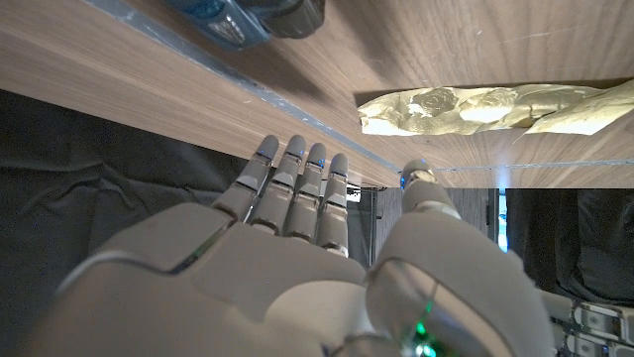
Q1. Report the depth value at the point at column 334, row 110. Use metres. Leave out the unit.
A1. 0.213

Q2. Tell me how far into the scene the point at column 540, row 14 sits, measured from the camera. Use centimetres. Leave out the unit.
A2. 10.3

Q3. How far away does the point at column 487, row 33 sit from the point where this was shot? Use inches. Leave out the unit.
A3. 4.5

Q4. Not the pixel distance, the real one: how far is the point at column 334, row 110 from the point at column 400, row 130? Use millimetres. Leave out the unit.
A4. 73

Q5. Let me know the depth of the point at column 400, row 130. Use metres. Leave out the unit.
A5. 0.230

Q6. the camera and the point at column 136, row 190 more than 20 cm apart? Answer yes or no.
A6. Yes

